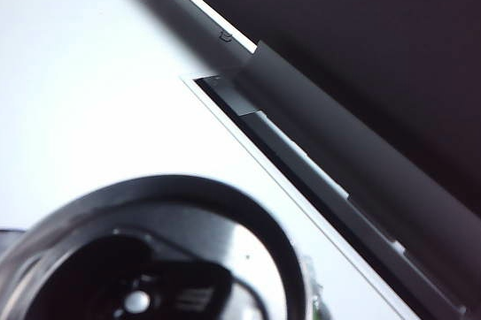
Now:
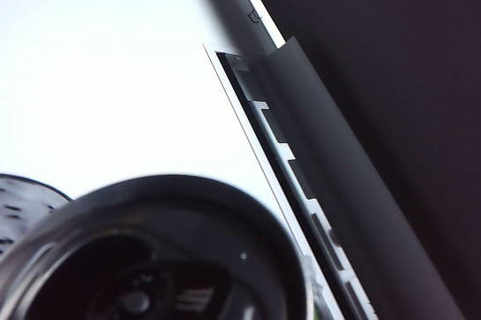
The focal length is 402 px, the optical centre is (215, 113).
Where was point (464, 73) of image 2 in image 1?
[415, 13]
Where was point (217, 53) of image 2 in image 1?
[195, 80]
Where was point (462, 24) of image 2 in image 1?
out of view
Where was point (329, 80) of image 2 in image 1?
[307, 67]
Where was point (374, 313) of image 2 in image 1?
[417, 268]
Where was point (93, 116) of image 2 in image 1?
[88, 171]
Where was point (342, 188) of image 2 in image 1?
[351, 160]
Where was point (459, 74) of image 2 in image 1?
[411, 16]
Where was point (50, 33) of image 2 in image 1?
[36, 115]
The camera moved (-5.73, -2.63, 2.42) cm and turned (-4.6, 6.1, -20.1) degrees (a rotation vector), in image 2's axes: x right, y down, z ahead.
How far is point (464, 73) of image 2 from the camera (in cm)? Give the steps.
In image 1: (415, 13)
Lens distortion: small
With the camera's turn undone = (415, 13) rotated by (4.6, -6.1, 20.1) degrees = (394, 50)
Disparity in x = 394 - 464 = -70 px
Pixels from centre = 394 - 215 = 179 px
Depth = (focal length * move right - pixels from centre * move ahead) / disparity = (402 * (-5.73) - 179 * 2.42) / (-70) = (-2303.46 - 433.18) / (-70) = -2736.64 / (-70) = 39.1 cm
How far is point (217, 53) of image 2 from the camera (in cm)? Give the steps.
In image 1: (195, 80)
Lens distortion: small
With the camera's turn undone = (195, 80) rotated by (4.6, -6.1, 20.1) degrees = (171, 35)
Disparity in x = 171 - 217 = -46 px
Pixels from centre = 171 - 215 = -44 px
Depth = (focal length * move right - pixels from centre * move ahead) / disparity = (402 * (-5.73) - (-44) * 2.42) / (-46) = (-2303.46 - (-106.48)) / (-46) = -2196.98 / (-46) = 47.8 cm
